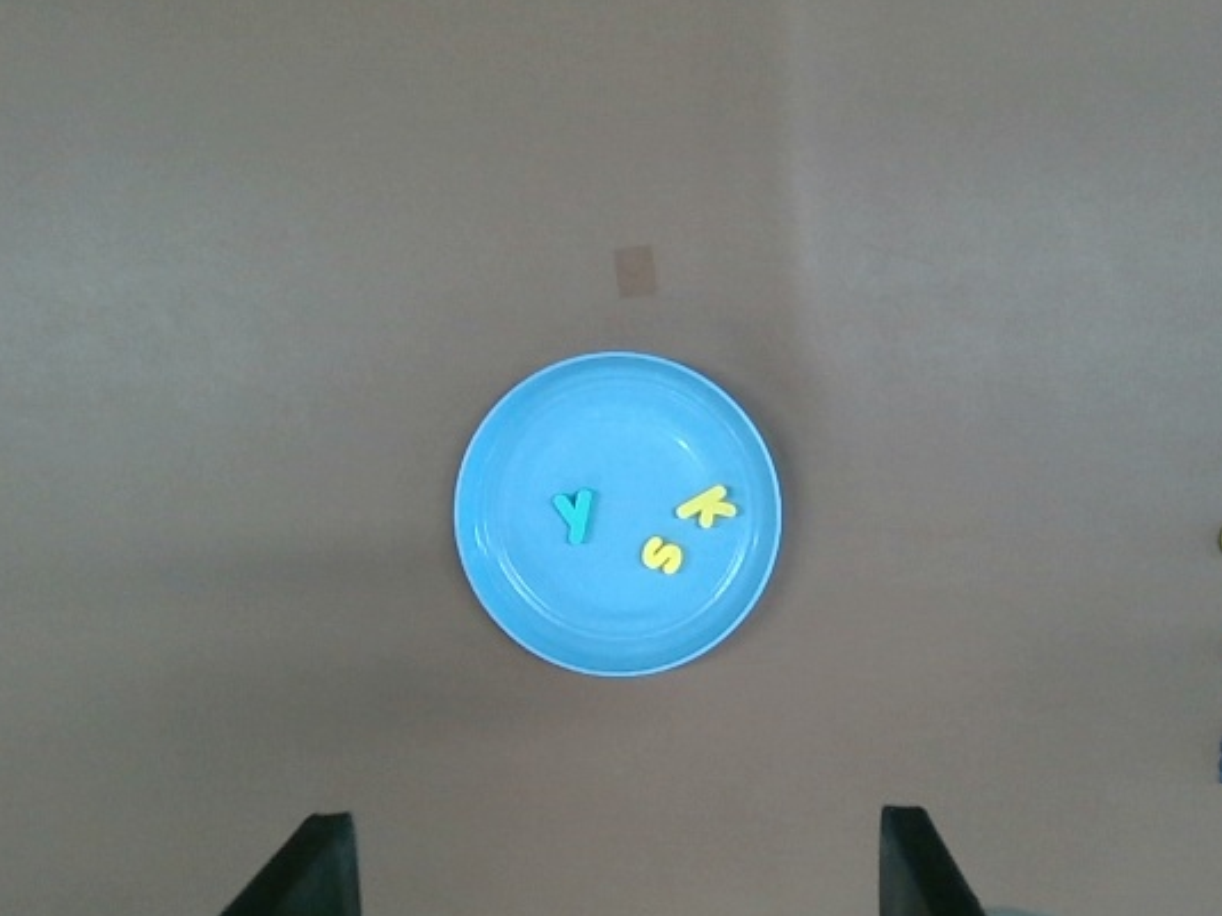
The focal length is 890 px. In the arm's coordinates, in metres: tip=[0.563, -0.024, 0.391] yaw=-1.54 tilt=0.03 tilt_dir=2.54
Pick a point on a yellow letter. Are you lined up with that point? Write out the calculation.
Yellow letter: pixel (704, 505)
Spot straight below the gripper: (674, 521)
Error right in the image ≈ 0.019 m
Error up in the image ≈ 0.009 m
Image right, in the arm's axes = (cos(yaw), sin(yaw)) = (cos(-1.54), sin(-1.54)) = (0.031, -1.000)
Image up, in the arm's axes = (-sin(yaw), cos(yaw)) = (1.000, 0.031)
Move = error right * image right + error up * image up = 0.019 * (0.031, -1.000) + 0.009 * (1.000, 0.031) = (0.010, -0.019) m
Target = tip + move = (0.563, -0.024) + (0.010, -0.019) = (0.573, -0.043) m
Length of the move = sqrt(0.010^2 + (-0.019)^2) = 0.021 m
Lined up (within 0.02 m)? 0.021 >= 0.02, so no
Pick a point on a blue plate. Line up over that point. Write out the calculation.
Blue plate: pixel (617, 579)
Spot straight below the gripper: (674, 521)
Error right in the image ≈ -0.036 m
Error up in the image ≈ -0.036 m
Image right, in the arm's axes = (cos(yaw), sin(yaw)) = (cos(-1.54), sin(-1.54)) = (0.031, -1.000)
Image up, in the arm's axes = (-sin(yaw), cos(yaw)) = (1.000, 0.031)
Move = error right * image right + error up * image up = -0.036 * (0.031, -1.000) + (-0.036) * (1.000, 0.031) = (-0.037, 0.035) m
Target = tip + move = (0.563, -0.024) + (-0.037, 0.035) = (0.526, 0.011) m
Length of the move = sqrt((-0.037)^2 + 0.035^2) = 0.051 m
Already lined up (within 0.02 m)? 0.051 >= 0.02, so no
